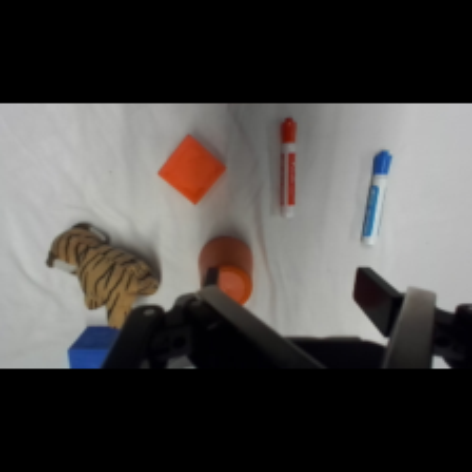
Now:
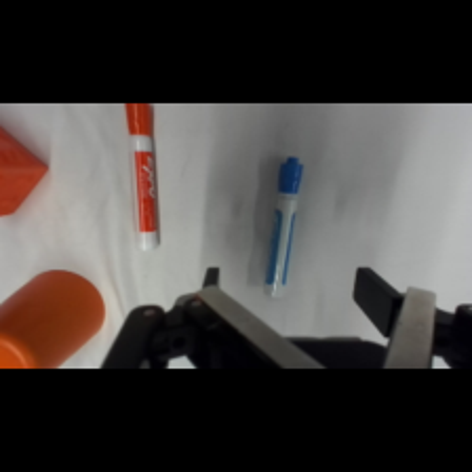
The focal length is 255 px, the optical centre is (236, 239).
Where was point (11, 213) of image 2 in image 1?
[200, 199]
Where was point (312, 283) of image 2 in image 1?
[394, 235]
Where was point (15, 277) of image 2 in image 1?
[198, 242]
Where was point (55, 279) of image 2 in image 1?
[229, 241]
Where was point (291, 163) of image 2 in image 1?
[387, 153]
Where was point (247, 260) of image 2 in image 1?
[350, 221]
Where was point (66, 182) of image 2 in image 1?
[236, 176]
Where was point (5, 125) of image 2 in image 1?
[201, 141]
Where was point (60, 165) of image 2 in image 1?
[232, 165]
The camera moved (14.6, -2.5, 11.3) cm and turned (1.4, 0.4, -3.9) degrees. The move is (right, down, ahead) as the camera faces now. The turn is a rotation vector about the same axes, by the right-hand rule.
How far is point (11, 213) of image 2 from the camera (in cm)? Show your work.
In image 1: (200, 199)
Lens distortion: small
With the camera's turn undone = (200, 199) rotated by (-1.4, -0.4, 3.9) degrees = (201, 203)
Disparity in x = 201 - 11 = 190 px
Pixels from centre = 201 - 236 = -35 px
Depth = (focal length * move right - pixels from centre * move ahead) / disparity = (255 * 14.6 - (-35) * 11.3) / 190 = (3723 - (-395.5)) / 190 = 4118.5 / 190 = 21.7 cm
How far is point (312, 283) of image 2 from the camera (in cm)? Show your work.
In image 1: (394, 235)
Lens distortion: small
With the camera's turn undone = (394, 235) rotated by (-1.4, -0.4, 3.9) degrees = (391, 252)
Disparity in x = 391 - 312 = 79 px
Pixels from centre = 391 - 236 = 155 px
Depth = (focal length * move right - pixels from centre * move ahead) / disparity = (255 * 14.6 - 155 * 11.3) / 79 = (3723 - 1751.5) / 79 = 1971.5 / 79 = 25.0 cm
